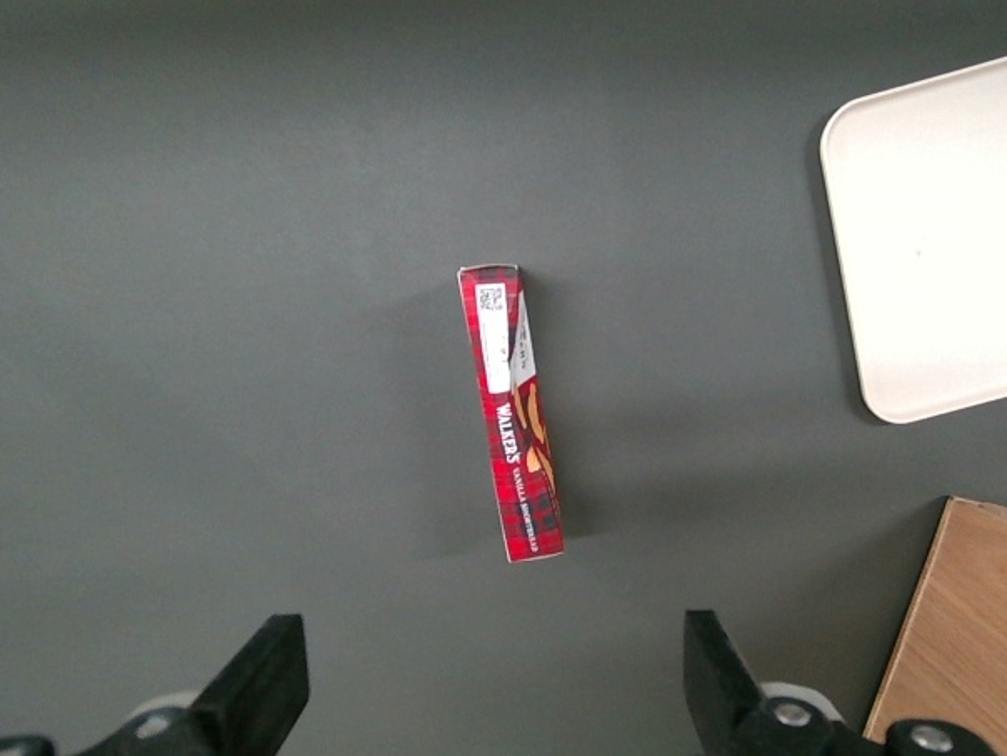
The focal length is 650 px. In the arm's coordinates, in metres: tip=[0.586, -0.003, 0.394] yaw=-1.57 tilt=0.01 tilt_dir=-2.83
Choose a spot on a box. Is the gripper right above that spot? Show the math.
Box: pixel (511, 411)
Spot straight below the gripper: (516, 413)
Offset right in the picture ~ -0.004 m
Offset up in the picture ~ 0.003 m
Picture right, in the arm's axes = (cos(yaw), sin(yaw)) = (cos(-1.57), sin(-1.57)) = (0.001, -1.000)
Picture up, in the arm's axes = (-sin(yaw), cos(yaw)) = (1.000, 0.001)
Move = offset right * picture right + offset up * picture up = -0.004 * (0.001, -1.000) + 0.003 * (1.000, 0.001) = (0.003, 0.004) m
New position = tip + move = (0.586, -0.003) + (0.003, 0.004) = (0.589, 0.001) m
Length of the move = sqrt(0.003**2 + 0.004**2) = 0.005 m
Lined up (within 0.02 m)? 0.005 < 0.02, so yes
